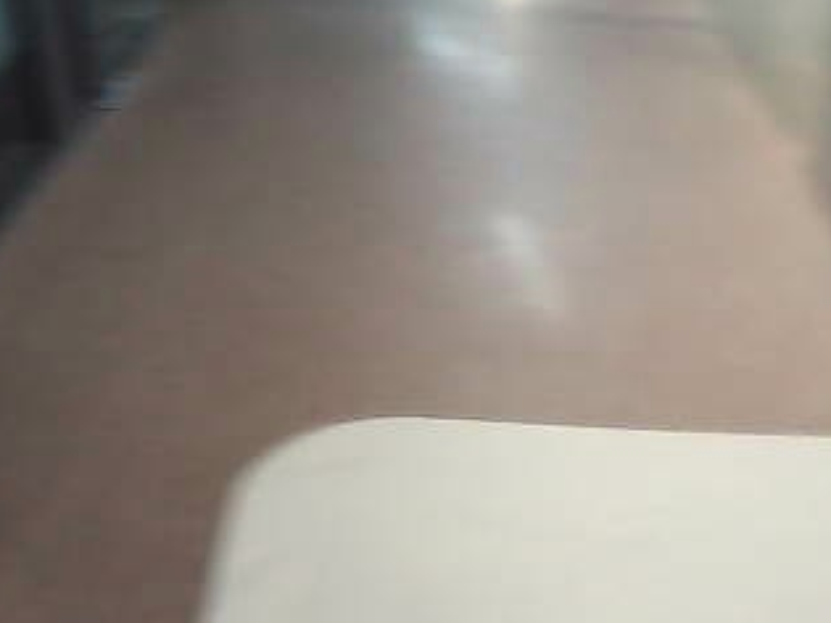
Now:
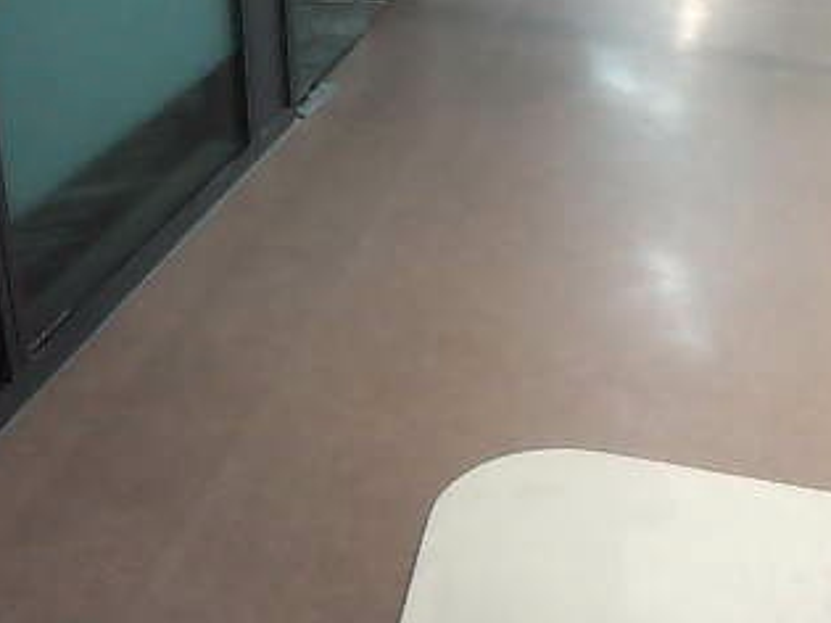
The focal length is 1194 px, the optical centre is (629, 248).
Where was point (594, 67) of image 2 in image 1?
[414, 34]
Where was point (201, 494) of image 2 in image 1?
[36, 515]
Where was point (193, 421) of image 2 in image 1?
[19, 439]
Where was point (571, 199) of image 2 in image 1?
[403, 171]
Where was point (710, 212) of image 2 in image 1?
[546, 172]
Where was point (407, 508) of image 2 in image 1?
hidden
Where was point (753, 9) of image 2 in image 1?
out of view
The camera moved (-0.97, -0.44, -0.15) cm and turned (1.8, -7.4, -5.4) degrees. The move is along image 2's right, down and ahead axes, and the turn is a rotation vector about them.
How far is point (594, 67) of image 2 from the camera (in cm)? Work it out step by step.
In image 1: (414, 34)
Lens distortion: small
Without the rotation = (414, 34) rotated by (-1.8, 7.4, 5.4) degrees = (590, 63)
Parallax in x = 590 − 594 = -4 px, too small to triangulate
Depth by eye ≈ 343.1 cm
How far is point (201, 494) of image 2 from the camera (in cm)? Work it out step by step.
In image 1: (36, 515)
Lens distortion: small
Without the rotation = (36, 515) rotated by (-1.8, 7.4, 5.4) degrees = (192, 492)
Parallax in x = 192 − 201 = -9 px, too small to triangulate
Depth by eye ≈ 158.4 cm
